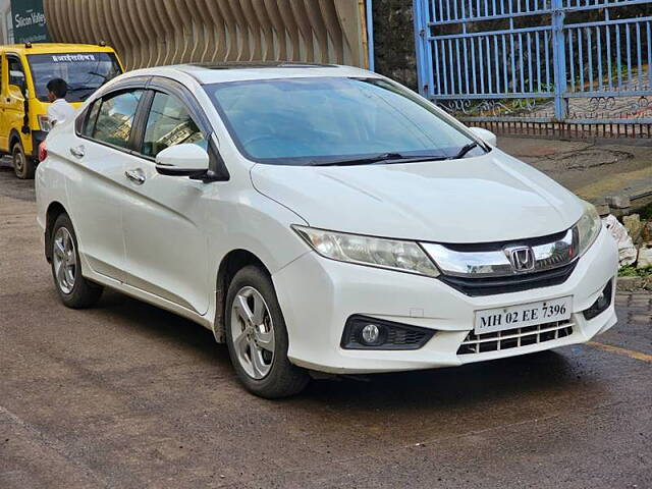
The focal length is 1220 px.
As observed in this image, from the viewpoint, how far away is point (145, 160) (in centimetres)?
712

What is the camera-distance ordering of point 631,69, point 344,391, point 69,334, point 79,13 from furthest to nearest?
point 79,13 > point 631,69 > point 69,334 > point 344,391

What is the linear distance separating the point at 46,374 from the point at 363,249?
2144 millimetres

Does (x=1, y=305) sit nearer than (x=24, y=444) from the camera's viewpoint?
No

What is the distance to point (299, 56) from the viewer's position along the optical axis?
1727 cm

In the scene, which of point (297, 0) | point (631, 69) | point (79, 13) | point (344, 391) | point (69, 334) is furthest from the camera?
point (79, 13)

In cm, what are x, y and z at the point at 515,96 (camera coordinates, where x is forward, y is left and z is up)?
(1339, -209, 163)

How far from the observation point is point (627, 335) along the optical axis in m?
7.18

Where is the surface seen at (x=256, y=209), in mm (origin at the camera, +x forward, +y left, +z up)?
(5945, 341, 172)

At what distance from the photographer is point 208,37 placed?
787 inches

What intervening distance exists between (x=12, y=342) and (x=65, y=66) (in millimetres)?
10934

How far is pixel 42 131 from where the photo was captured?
1698cm

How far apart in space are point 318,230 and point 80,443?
4.70 ft

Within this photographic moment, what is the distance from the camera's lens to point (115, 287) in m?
7.57

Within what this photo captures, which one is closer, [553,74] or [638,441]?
[638,441]

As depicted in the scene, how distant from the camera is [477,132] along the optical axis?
286 inches

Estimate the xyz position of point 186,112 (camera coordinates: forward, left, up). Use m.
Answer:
(6.88, 0.79, 0.75)

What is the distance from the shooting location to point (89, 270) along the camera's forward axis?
7887mm

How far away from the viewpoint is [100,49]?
18.2 meters

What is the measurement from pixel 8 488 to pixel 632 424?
2705mm

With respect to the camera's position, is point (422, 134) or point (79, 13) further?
point (79, 13)

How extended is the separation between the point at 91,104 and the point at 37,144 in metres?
9.14

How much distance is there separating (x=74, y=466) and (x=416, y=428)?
152 cm
